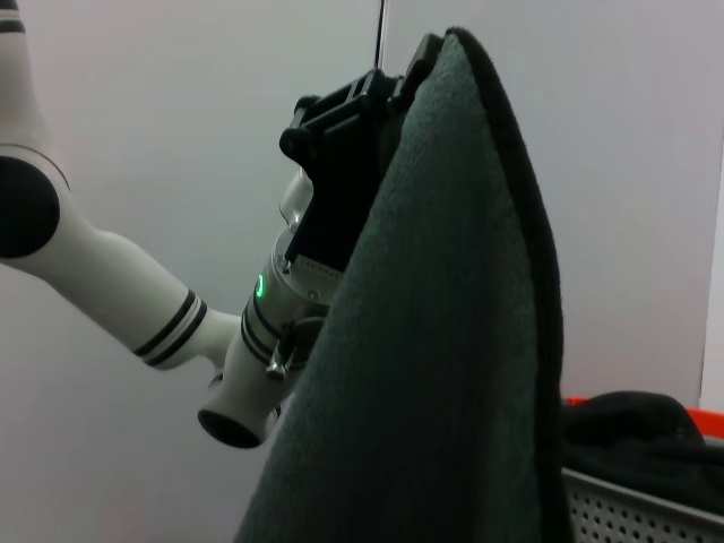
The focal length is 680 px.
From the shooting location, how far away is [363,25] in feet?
2.257

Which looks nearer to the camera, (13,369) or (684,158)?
(13,369)

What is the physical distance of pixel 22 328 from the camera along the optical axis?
638 millimetres

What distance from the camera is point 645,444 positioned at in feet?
1.563

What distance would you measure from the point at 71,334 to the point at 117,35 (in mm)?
283

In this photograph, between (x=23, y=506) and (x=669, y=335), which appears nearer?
(x=23, y=506)

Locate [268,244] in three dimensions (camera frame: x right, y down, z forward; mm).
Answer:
(-100, -29, 677)

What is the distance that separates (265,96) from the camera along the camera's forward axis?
67.4 cm

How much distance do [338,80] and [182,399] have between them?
0.349 m

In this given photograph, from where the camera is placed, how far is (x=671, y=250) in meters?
0.742

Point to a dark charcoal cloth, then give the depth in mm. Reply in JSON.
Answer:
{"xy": [634, 424], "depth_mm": 517}

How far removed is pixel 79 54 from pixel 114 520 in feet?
1.441

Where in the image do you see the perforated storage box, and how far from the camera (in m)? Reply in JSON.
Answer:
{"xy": [634, 510], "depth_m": 0.430}

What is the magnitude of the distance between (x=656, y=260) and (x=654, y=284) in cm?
2.6

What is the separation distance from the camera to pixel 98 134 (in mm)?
648

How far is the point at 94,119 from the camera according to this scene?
647mm

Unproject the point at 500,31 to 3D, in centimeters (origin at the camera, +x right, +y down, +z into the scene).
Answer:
(13.3, -24.8, 70.3)

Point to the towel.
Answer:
(441, 362)

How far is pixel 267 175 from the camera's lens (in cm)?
67.5

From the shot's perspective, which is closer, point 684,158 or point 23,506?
point 23,506
